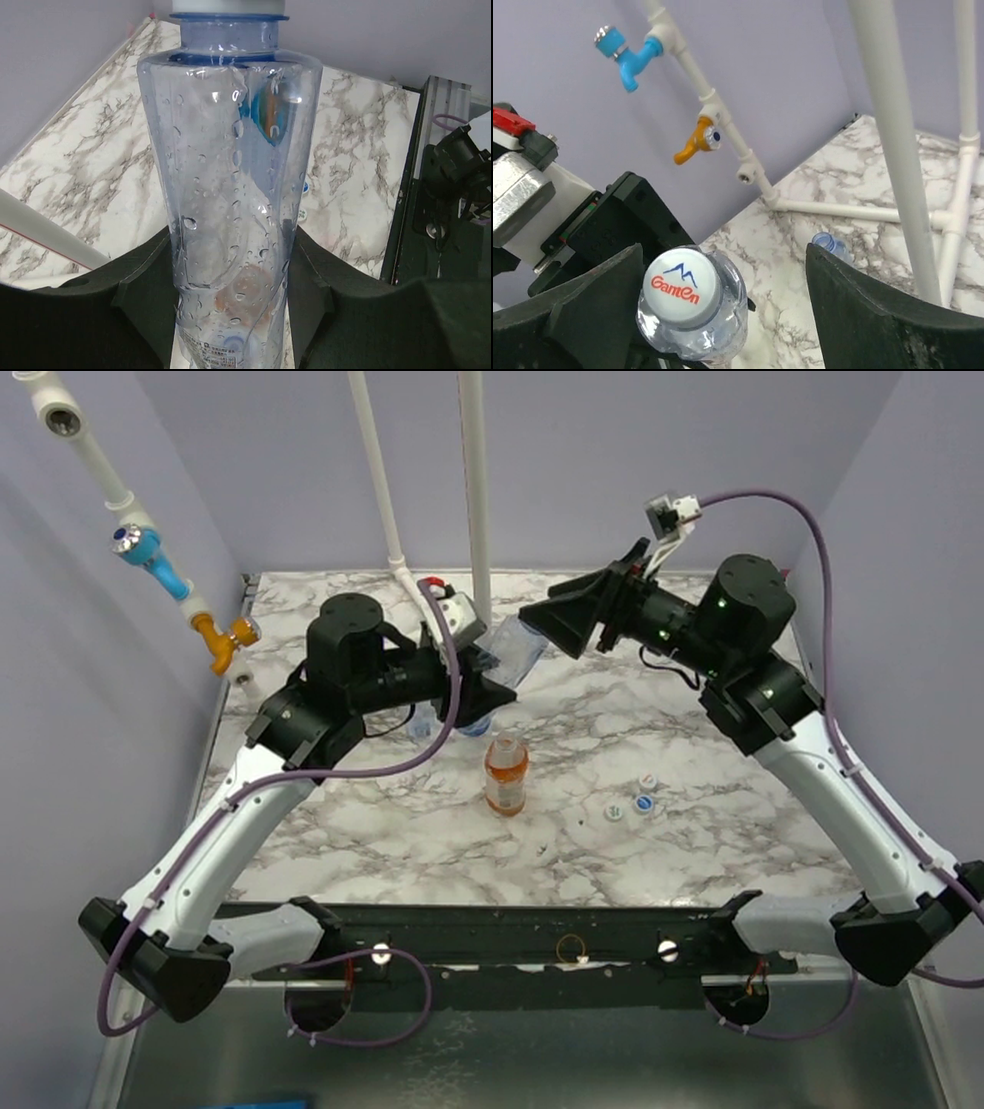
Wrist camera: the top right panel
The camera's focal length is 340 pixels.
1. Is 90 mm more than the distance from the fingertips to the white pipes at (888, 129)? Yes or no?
no
